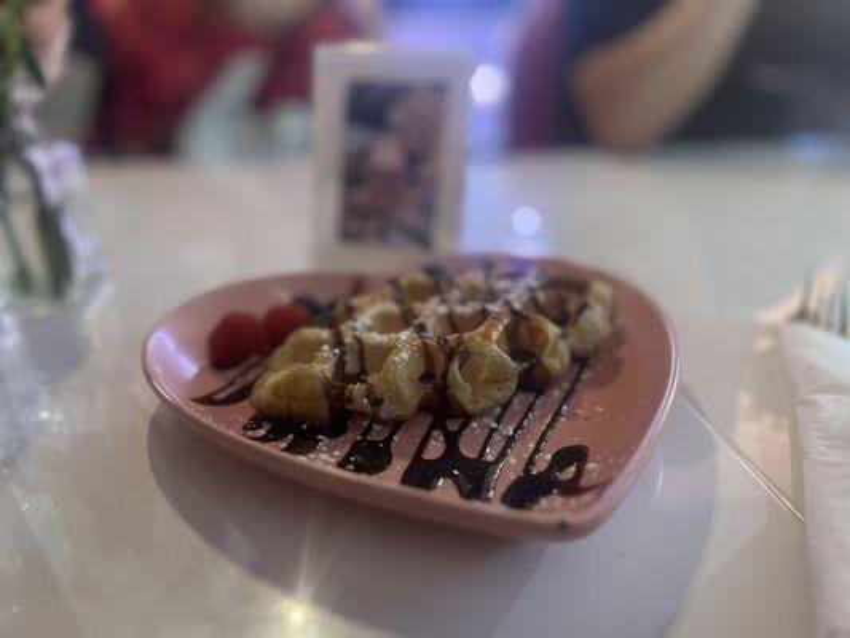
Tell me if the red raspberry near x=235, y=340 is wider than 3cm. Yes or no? No.
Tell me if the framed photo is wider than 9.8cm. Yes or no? No.
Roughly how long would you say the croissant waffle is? Roughly 14.1cm.
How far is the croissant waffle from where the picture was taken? About 43.9cm from the camera.
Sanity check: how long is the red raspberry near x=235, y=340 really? About 2.6cm.
